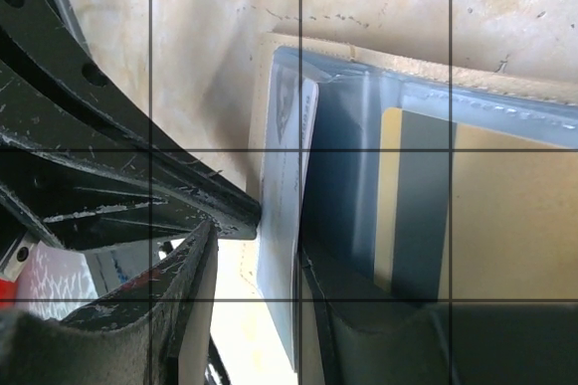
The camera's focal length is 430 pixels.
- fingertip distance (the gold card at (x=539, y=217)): 0.086 m.
